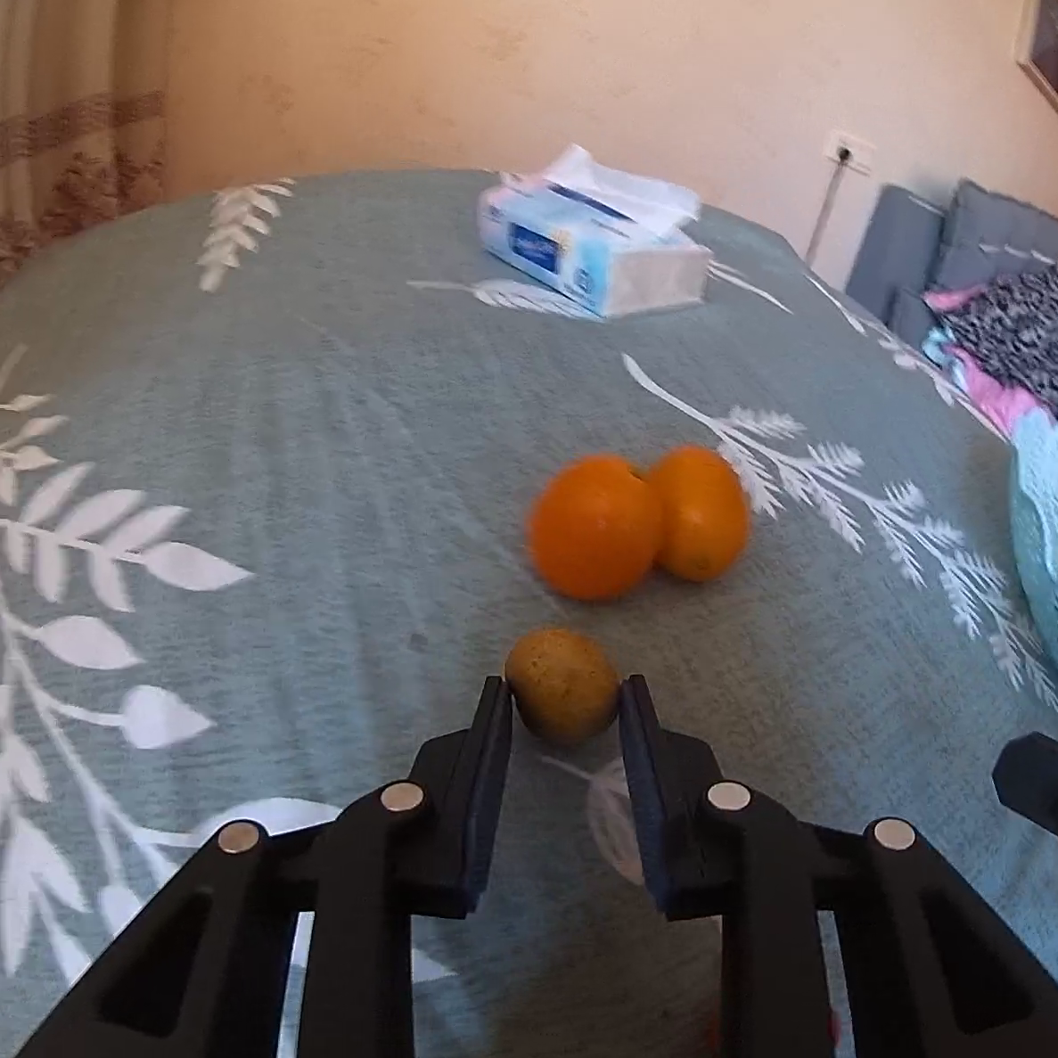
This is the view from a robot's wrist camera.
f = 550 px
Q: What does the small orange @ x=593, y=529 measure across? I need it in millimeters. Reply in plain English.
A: A gripper closing on the small orange @ x=593, y=529 needs an opening of about 39mm.
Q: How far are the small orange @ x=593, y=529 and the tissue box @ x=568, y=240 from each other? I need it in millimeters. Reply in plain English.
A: The 3D distance between the small orange @ x=593, y=529 and the tissue box @ x=568, y=240 comes to 206mm.
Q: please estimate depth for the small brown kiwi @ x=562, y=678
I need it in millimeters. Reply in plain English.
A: The small brown kiwi @ x=562, y=678 appears at a camera distance of 116mm.
